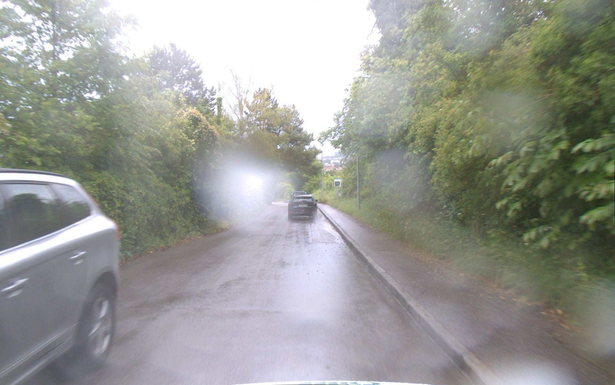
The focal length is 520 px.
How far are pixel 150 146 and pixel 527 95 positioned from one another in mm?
10388

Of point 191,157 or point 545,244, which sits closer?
point 545,244

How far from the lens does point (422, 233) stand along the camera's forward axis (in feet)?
42.6

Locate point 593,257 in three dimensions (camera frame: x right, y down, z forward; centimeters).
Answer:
(356, 82, 655)

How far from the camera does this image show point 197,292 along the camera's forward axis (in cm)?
831

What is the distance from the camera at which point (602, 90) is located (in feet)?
16.7

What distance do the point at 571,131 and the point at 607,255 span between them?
1.68m

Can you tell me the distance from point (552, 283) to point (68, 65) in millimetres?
9061

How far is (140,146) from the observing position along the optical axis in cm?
1358

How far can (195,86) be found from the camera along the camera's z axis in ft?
170

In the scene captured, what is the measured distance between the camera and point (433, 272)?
370 inches

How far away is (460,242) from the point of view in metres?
10.1

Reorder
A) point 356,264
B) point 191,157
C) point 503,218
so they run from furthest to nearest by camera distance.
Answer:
point 191,157
point 356,264
point 503,218

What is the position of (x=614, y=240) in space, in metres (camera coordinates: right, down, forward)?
(3.89, 0.63, 6.68)

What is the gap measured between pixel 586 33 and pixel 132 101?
963 cm

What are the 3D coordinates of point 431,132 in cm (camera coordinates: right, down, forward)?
(240, -108, 1039)

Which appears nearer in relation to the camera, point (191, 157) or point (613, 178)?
point (613, 178)

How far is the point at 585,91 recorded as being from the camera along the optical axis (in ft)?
18.9

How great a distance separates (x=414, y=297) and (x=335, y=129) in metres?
17.3

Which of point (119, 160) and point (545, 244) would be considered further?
point (119, 160)

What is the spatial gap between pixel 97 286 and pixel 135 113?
8.22m

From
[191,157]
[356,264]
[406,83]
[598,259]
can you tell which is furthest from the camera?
[191,157]

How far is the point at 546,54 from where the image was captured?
5.95 meters
